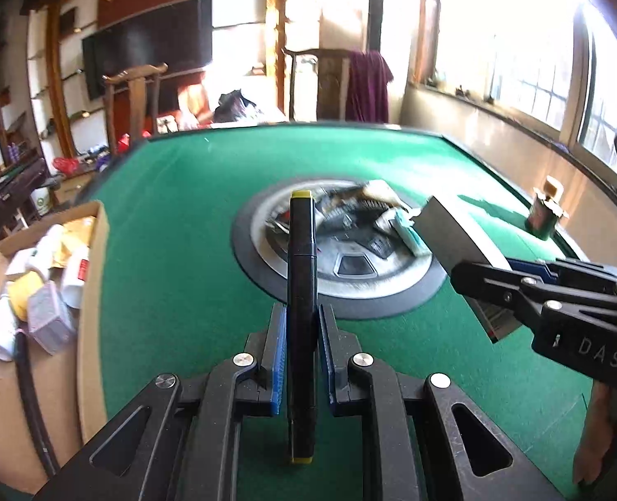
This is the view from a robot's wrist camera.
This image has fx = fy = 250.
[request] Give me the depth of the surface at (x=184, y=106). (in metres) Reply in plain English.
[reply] The depth of the surface at (x=184, y=106) is 1.765 m.
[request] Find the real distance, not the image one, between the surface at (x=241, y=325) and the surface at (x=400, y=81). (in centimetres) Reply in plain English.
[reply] The surface at (x=400, y=81) lies at a distance from the surface at (x=241, y=325) of about 209.2 cm.
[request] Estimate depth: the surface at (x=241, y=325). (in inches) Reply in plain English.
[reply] The surface at (x=241, y=325) lies at roughly 6.9 in from the camera.
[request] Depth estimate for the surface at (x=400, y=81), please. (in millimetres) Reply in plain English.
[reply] The depth of the surface at (x=400, y=81) is 1560 mm.
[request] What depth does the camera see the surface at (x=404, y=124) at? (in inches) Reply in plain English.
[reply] The estimated depth of the surface at (x=404, y=124) from the camera is 71.1 in.
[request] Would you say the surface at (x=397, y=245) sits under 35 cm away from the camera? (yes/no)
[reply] yes
